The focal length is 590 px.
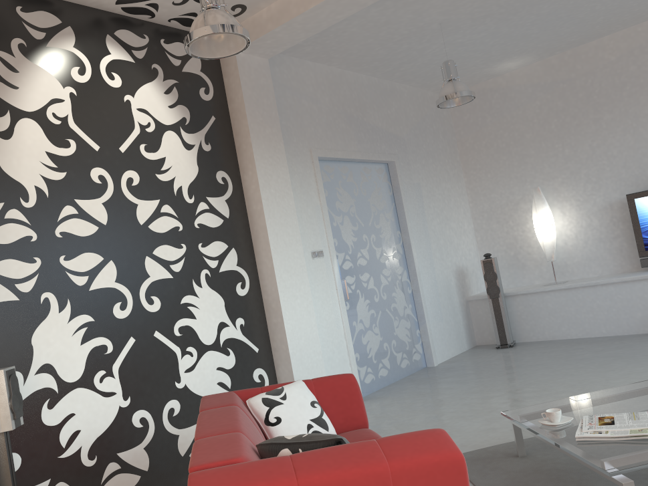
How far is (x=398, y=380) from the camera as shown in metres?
6.52

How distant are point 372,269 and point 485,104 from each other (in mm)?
3223

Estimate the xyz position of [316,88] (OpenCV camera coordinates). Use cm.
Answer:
(-8, -161, 617)

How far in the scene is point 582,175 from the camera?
7427 mm

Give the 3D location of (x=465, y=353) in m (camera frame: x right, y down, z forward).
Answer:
(1.76, 1.39, 7.39)

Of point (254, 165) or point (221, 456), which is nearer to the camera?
point (221, 456)

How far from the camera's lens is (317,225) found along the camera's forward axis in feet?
19.0

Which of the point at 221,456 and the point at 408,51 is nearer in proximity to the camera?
the point at 221,456

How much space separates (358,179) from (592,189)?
120 inches

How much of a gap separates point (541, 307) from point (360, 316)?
252 cm

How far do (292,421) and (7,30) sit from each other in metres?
3.03

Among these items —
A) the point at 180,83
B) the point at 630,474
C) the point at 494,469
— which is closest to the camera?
the point at 630,474

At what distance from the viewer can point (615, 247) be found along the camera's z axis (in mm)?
7245

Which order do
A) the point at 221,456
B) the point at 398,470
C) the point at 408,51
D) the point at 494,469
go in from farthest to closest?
1. the point at 408,51
2. the point at 494,469
3. the point at 221,456
4. the point at 398,470

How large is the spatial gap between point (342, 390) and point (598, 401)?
1473 mm

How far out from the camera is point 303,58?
6.05m

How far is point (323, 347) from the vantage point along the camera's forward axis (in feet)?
18.2

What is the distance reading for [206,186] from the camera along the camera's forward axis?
190 inches

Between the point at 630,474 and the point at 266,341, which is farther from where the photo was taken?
the point at 266,341

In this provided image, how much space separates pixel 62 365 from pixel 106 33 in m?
2.39

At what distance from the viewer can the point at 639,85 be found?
6943 mm

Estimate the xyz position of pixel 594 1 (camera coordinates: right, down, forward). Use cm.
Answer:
(272, -243, 594)

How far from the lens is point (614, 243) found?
23.8ft
